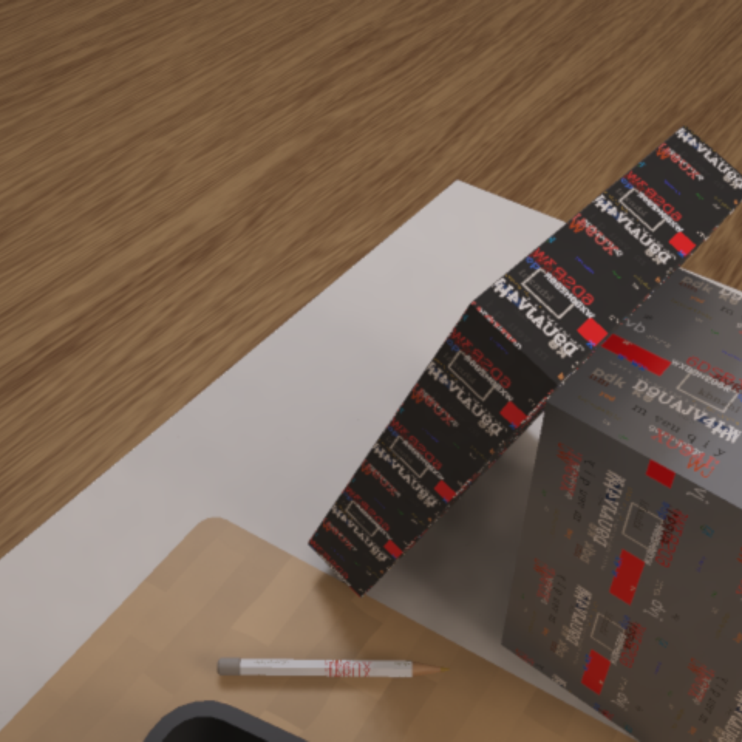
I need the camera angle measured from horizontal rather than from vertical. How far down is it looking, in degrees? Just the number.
44
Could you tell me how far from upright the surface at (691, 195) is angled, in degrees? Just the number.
68
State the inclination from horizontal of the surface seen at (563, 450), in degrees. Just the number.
90
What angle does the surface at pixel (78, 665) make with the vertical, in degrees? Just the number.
90
